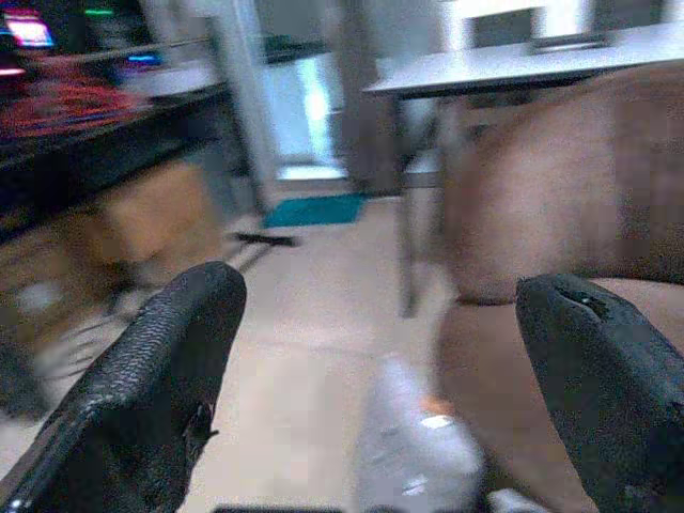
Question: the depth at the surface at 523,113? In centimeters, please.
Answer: approximately 80.1 cm

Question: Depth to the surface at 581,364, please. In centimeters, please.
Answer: approximately 7.4 cm

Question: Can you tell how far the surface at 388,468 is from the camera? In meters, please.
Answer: approximately 0.609 m

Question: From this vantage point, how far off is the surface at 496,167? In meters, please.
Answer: approximately 0.744 m

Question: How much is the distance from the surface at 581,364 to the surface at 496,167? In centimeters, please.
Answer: approximately 72.5 cm

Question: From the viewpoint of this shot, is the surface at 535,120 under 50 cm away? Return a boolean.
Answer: false

